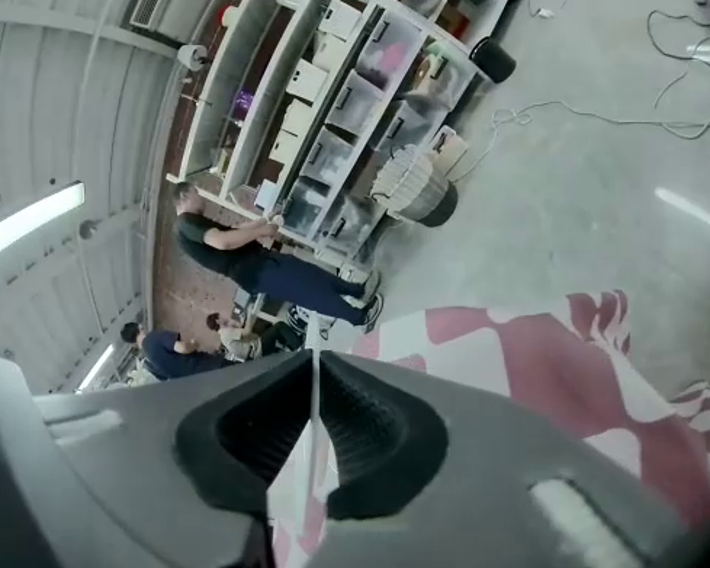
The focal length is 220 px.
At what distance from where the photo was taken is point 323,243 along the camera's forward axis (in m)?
1.924

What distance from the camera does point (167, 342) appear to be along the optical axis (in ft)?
4.392

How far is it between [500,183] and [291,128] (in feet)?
4.650

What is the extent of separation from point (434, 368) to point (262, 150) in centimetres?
236.8

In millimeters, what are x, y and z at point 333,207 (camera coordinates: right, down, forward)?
(-173, -645, 1759)

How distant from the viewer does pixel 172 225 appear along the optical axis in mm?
2244

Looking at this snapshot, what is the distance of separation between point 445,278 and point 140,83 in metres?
3.167

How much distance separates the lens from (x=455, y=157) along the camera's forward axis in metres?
1.299

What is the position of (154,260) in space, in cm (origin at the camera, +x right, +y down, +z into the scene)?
(-307.4, -24.9, 254.8)

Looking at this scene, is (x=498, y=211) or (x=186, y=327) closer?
(x=498, y=211)

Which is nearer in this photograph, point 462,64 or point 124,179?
point 462,64

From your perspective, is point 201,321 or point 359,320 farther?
point 201,321

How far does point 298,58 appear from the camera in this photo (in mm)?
1310

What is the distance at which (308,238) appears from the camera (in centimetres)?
185.0

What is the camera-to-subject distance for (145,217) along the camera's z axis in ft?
6.686

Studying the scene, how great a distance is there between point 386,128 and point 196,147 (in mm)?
1587

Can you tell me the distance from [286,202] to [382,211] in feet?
2.626

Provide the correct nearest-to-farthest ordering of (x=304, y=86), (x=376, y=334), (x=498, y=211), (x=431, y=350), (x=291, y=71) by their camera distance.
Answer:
(x=431, y=350)
(x=376, y=334)
(x=498, y=211)
(x=304, y=86)
(x=291, y=71)

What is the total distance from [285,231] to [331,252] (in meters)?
0.457

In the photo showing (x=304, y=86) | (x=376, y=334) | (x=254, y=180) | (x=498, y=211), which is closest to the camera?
(x=376, y=334)

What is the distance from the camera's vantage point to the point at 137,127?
1.273m

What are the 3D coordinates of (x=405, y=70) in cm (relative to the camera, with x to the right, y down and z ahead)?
(42.8, -145.7, 111.5)

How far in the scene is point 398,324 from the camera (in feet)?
0.881
